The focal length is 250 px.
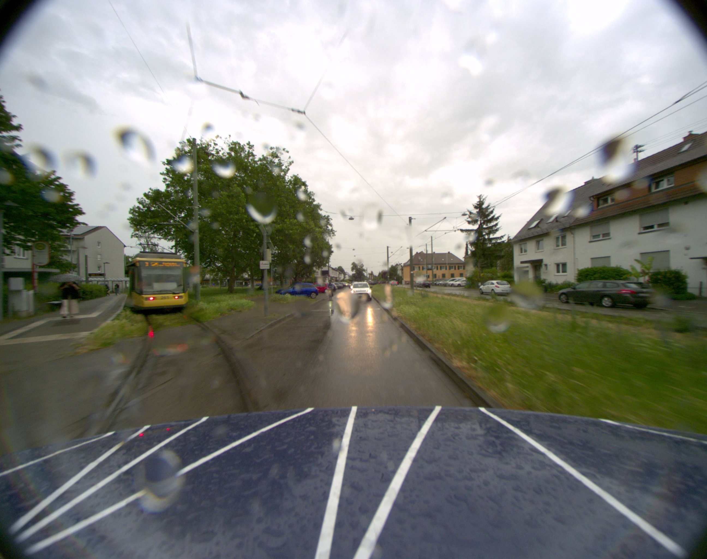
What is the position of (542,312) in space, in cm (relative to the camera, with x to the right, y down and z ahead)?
(879, 142, 1164)

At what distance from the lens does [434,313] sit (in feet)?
29.5

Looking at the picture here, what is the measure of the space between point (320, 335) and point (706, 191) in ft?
79.2

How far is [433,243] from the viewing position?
59.0 m

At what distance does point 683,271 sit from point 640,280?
252 centimetres

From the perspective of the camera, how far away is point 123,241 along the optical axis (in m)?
60.1

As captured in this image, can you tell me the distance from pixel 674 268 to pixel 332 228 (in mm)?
48331

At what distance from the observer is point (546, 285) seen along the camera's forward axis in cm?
2787

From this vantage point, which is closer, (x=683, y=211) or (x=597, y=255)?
(x=683, y=211)

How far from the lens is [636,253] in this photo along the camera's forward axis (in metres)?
18.7

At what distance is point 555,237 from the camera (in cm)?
2638

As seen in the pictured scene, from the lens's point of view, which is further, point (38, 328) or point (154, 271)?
point (154, 271)

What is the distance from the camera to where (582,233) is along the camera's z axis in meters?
23.2

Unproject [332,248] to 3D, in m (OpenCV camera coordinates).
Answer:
(-4.48, -6.58, 48.84)

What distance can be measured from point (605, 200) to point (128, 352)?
1318 inches

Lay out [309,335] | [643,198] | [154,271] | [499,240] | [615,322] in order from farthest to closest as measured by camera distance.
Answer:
[499,240], [643,198], [154,271], [615,322], [309,335]

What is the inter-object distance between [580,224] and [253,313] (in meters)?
29.0

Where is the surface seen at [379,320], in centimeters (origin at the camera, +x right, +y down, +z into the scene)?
(104, 161, 1059)

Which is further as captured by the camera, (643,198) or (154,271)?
(643,198)

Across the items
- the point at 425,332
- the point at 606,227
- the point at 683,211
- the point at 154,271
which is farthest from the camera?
the point at 606,227

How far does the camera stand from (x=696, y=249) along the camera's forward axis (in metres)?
15.4

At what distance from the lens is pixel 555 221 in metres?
27.8

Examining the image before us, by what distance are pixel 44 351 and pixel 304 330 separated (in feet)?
20.9
